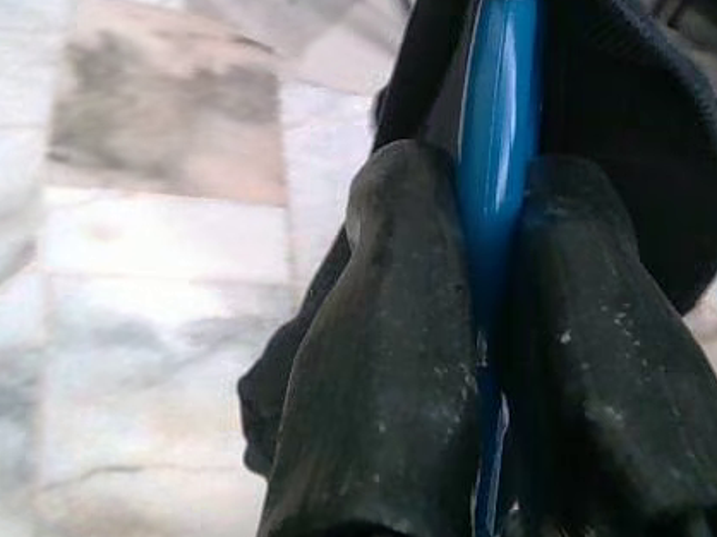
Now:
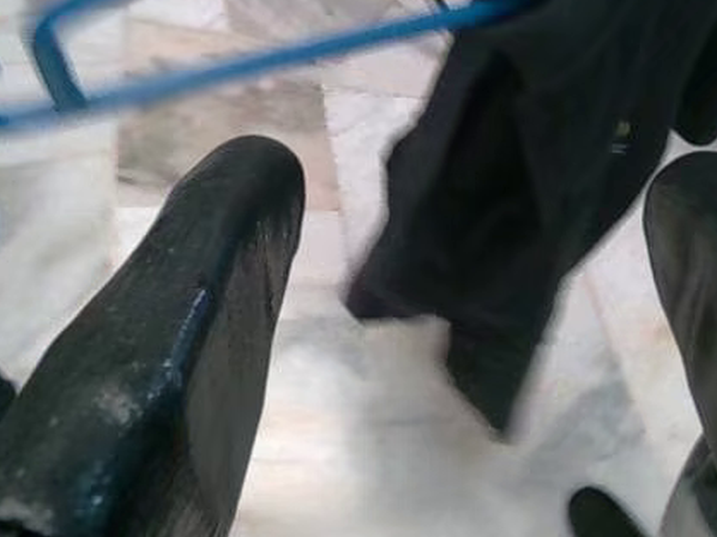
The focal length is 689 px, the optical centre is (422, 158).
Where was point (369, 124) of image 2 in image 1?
[324, 120]
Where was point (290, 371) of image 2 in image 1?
[220, 372]
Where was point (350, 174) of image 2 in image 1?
[300, 170]
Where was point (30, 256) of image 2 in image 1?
out of view
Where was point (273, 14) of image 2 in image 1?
out of view
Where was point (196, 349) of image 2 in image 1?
on the gripper
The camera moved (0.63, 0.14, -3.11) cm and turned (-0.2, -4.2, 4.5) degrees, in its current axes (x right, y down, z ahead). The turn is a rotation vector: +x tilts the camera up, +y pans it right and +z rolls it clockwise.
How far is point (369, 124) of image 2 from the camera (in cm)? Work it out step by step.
Match in image 1: (324, 120)
Lens distortion: small
Without the rotation = (324, 120) rotated by (0.2, 4.2, -4.5) degrees = (372, 124)
Disparity in x = 372 − 369 = 3 px, too small to triangulate
Depth by eye ≈ 108.1 cm
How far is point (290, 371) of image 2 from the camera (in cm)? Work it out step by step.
Match in image 1: (220, 372)
Lens distortion: small
Without the rotation = (220, 372) rotated by (0.2, 4.2, -4.5) degrees = (291, 379)
Disparity in y = 379 − 371 = 8 px, too small to triangulate
Depth by eye ≈ 85.3 cm
